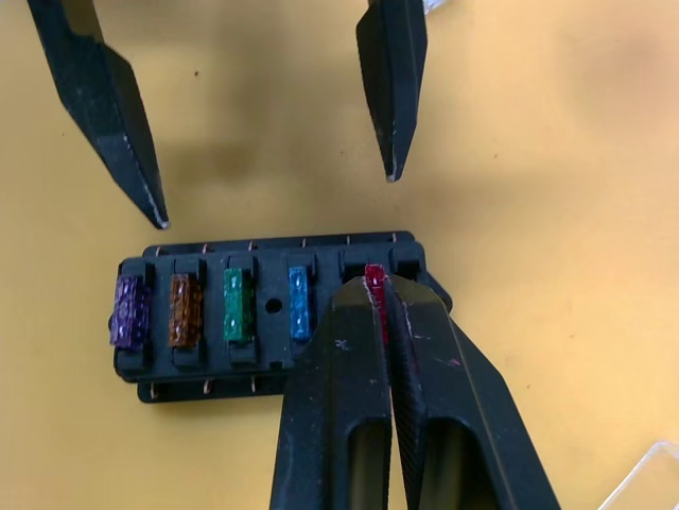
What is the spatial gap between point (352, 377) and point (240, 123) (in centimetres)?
13.7

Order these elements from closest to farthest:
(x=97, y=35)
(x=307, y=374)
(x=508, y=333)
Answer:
(x=307, y=374) → (x=97, y=35) → (x=508, y=333)

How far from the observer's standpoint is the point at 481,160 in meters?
0.167

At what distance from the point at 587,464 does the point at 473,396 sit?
11.6 cm

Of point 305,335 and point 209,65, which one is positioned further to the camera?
point 209,65

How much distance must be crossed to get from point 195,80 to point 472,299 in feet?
0.471

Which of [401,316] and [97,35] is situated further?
[97,35]

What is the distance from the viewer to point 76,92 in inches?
4.20

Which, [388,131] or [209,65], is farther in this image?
[209,65]

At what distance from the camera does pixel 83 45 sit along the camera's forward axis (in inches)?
4.10

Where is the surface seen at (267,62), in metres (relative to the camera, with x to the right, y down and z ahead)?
(-0.029, -0.082, 0.177)

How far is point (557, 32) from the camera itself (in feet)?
0.609

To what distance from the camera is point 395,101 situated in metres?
0.122

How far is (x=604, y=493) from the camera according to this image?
0.455 ft

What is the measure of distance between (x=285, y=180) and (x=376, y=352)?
0.112m

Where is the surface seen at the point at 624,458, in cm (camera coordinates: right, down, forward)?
(10.0, 7.1, 14.2)

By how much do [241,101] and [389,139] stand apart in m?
0.077

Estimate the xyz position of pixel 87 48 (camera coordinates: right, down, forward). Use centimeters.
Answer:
(-6.3, -5.2, 10.4)

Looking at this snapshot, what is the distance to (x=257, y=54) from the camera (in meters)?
0.178

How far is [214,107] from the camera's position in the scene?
171 millimetres

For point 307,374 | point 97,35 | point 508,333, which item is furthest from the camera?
point 508,333

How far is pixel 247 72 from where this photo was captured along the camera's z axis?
0.176m

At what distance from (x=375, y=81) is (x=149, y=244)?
0.332 ft
